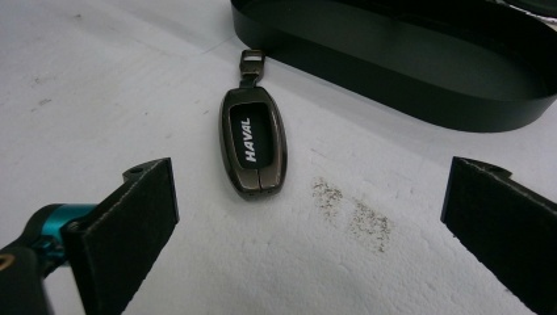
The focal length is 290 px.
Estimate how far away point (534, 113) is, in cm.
19.1
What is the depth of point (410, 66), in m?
0.25
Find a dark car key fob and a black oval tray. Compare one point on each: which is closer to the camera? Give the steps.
Dark car key fob: pixel (250, 121), depth ≈ 18.6 cm
Black oval tray: pixel (451, 61), depth ≈ 25.3 cm
Comparison: 18.6 < 25.3
Closer: dark car key fob
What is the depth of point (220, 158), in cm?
18.4
